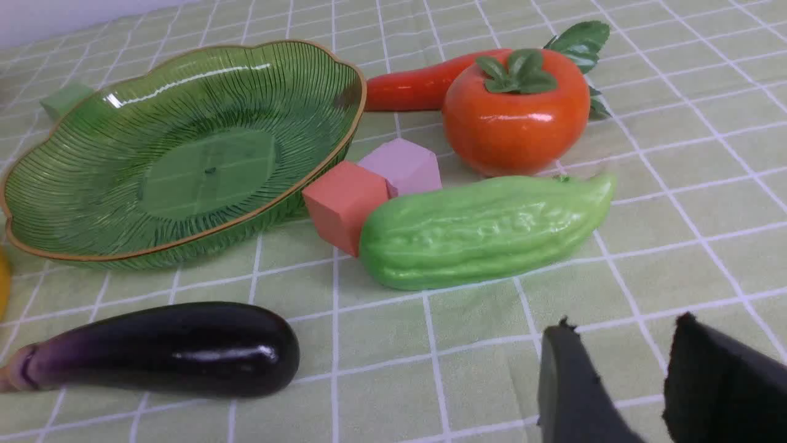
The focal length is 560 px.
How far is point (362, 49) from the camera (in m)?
0.507
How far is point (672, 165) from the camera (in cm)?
32.0
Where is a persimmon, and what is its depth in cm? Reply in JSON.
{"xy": [518, 97], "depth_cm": 30.3}
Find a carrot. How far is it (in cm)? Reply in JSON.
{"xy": [411, 90], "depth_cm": 40.4}
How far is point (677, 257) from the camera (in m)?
0.272
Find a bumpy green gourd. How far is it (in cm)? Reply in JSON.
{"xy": [487, 229], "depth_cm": 25.6}
